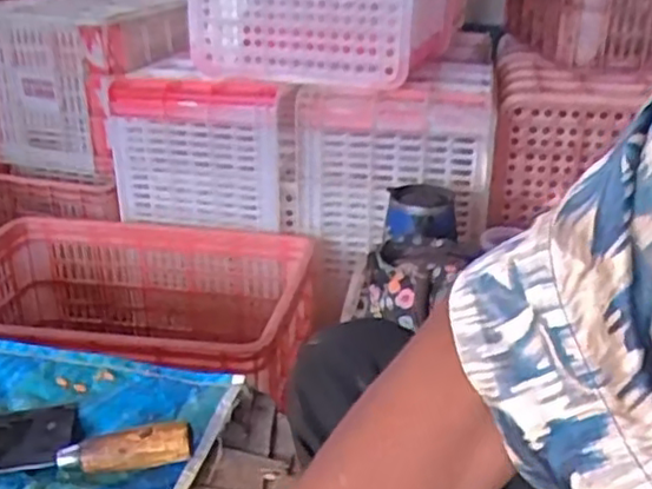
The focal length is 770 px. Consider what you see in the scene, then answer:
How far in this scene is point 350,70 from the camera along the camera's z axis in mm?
1183

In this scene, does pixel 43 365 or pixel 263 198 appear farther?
pixel 263 198

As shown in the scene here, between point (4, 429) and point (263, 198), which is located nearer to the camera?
point (4, 429)

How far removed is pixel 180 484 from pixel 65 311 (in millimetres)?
804

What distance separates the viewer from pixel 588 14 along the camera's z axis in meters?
1.261

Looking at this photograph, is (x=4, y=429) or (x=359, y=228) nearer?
(x=4, y=429)

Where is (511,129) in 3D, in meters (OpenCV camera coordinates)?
(0.289, -0.180, 1.205)

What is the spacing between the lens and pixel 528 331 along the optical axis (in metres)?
0.298

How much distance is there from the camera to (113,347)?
2.922 ft

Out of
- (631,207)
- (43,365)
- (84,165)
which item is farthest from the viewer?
(84,165)

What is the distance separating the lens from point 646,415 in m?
0.268

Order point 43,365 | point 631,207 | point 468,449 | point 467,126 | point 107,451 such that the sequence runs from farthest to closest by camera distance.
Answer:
point 467,126 → point 43,365 → point 107,451 → point 468,449 → point 631,207

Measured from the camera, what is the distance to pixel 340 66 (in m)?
1.181

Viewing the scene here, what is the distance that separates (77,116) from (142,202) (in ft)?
0.805

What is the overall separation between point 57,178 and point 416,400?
1275 mm

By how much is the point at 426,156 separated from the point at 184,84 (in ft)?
1.270

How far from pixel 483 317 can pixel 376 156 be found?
35.24 inches

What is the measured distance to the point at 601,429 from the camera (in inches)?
11.06

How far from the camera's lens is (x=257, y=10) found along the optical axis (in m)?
1.188

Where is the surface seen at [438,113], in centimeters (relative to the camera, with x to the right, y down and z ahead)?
(16.7, -19.6, 115.5)

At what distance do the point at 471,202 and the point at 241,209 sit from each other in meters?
0.370

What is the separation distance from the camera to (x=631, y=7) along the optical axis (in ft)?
4.125

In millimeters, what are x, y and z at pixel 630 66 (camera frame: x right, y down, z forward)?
(502, -294, 1279)
